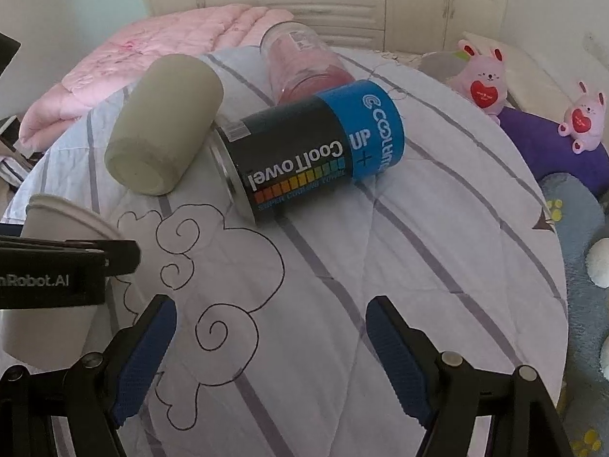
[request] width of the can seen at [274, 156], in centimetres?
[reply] 5 cm
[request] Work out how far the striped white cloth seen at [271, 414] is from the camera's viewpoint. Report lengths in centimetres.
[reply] 12 cm
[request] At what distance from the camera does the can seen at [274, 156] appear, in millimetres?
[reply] 151 mm
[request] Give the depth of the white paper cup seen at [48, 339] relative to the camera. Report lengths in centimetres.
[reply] 12 cm
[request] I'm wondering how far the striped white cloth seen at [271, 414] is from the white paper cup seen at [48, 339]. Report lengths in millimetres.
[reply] 122 mm
